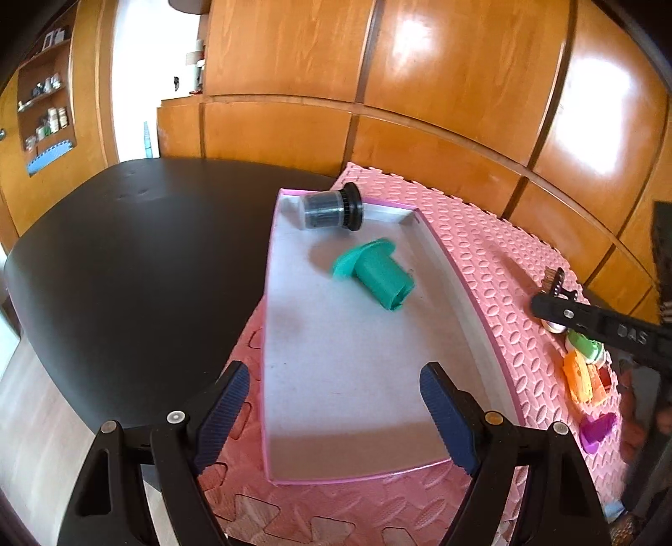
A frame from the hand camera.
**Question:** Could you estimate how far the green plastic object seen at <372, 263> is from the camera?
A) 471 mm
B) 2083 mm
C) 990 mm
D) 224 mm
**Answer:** D) 224 mm

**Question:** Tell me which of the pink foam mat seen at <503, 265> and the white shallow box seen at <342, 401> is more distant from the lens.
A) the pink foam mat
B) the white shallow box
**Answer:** A) the pink foam mat

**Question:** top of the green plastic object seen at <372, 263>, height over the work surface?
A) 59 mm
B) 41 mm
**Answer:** A) 59 mm

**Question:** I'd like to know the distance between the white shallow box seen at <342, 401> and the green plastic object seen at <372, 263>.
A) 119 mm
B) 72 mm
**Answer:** A) 119 mm

